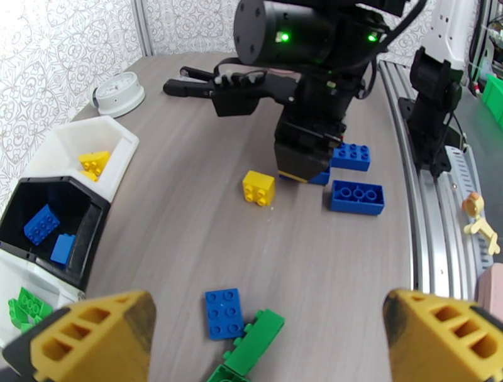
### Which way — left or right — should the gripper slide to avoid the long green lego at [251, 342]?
right

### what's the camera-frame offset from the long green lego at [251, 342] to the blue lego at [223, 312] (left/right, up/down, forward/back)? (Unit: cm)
2.7 to the left, 1.5 up, 2.7 forward

